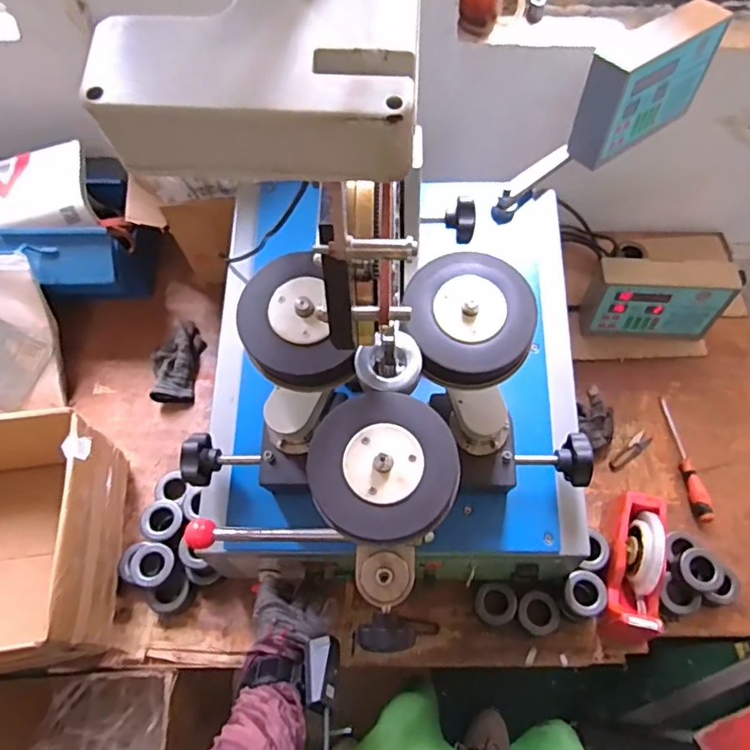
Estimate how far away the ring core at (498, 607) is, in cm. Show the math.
Endpoints: (495, 582), (495, 628)
Real span ≈ 6.8 cm
Span in the image = 628 − 582 = 46 px
Focal length ≈ 550 px
Depth = focal length × real span ÷ span in the image = 550 × 6.8 ÷ 46 = 81.3 cm
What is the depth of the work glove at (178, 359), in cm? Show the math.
Endpoints: (185, 322), (168, 404)
Real span ≈ 15.2 cm
Span in the image = √((185 − 168)² + (404 − 322)²) = 84 px
Depth = focal length × real span ÷ span in the image = 550 × 15.2 ÷ 84 = 99.5 cm
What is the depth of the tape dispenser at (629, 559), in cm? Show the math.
Endpoints: (636, 491), (630, 644)
Real span ≈ 22.4 cm
Span in the image = √((636 − 630)² + (644 − 491)²) = 153 px
Depth = focal length × real span ÷ span in the image = 550 × 22.4 ÷ 153 = 80.5 cm
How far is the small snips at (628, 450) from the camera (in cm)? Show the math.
Endpoints: (611, 472), (648, 435)
Real span ≈ 9.0 cm
Span in the image = √((648 − 611)² + (472 − 435)²) = 52 px
Depth = focal length × real span ÷ span in the image = 550 × 9.0 ÷ 52 = 95.2 cm
